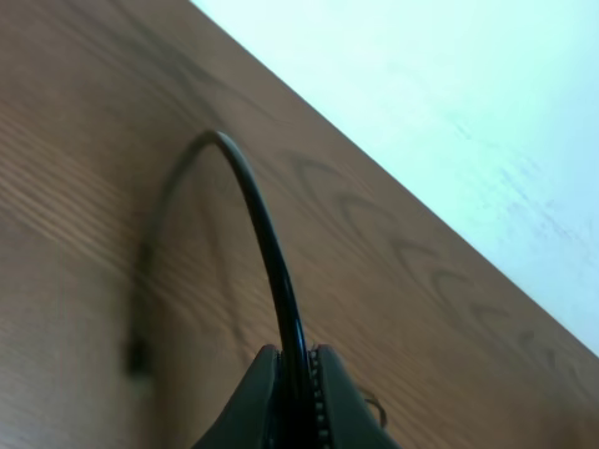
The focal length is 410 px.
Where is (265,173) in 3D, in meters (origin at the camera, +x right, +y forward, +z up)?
(-0.044, 0.523, 0.065)

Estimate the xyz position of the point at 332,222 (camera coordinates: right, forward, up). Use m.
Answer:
(0.045, 0.561, 0.003)

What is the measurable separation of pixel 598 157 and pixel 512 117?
12.3 cm

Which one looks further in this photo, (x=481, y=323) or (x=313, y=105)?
(x=481, y=323)

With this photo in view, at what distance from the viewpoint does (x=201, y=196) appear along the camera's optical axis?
1.532 ft

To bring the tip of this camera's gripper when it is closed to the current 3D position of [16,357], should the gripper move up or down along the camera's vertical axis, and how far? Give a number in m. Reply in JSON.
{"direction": "down", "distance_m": 0.078}

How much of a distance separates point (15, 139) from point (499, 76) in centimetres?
51.3

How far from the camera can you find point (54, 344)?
13.91 inches

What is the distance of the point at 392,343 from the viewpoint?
0.56 meters

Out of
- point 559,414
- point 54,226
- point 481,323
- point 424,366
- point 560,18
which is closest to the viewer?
point 54,226

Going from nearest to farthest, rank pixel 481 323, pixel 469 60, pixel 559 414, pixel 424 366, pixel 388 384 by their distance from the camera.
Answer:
pixel 469 60 < pixel 388 384 < pixel 424 366 < pixel 481 323 < pixel 559 414

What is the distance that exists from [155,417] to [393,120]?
457 mm

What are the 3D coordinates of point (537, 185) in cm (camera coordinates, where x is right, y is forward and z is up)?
(33.5, 56.9, 5.5)

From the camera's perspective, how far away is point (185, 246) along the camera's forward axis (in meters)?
0.44

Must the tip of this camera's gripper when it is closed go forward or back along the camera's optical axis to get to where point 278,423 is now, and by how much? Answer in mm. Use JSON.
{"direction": "back", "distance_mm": 23}

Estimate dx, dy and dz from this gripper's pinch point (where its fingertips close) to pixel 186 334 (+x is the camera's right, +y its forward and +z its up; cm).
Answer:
(-11.5, 32.1, -8.0)

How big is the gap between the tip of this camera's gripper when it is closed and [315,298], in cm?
42.2

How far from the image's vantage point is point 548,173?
1.794 ft

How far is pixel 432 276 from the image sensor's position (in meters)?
0.64

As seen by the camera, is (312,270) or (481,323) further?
(481,323)

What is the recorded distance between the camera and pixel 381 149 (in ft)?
2.00

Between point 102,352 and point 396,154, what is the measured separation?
46.3cm

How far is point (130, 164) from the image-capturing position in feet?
1.42

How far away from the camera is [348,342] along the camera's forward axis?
52.4cm

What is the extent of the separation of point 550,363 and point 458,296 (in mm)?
278

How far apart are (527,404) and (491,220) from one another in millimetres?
331

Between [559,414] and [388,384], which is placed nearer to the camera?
[388,384]
